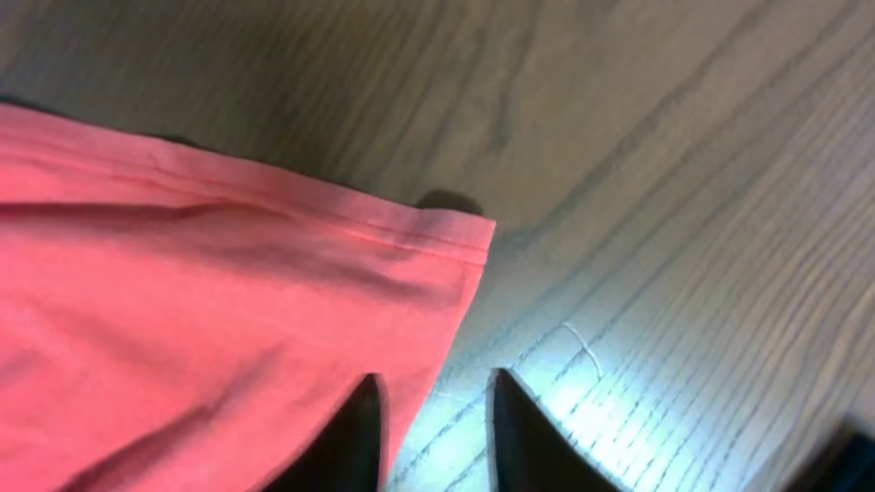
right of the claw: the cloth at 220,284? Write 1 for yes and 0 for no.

0

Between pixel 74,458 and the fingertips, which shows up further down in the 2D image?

pixel 74,458

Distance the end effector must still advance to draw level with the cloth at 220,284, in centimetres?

about 7.6 centimetres

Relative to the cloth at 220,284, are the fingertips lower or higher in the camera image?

lower

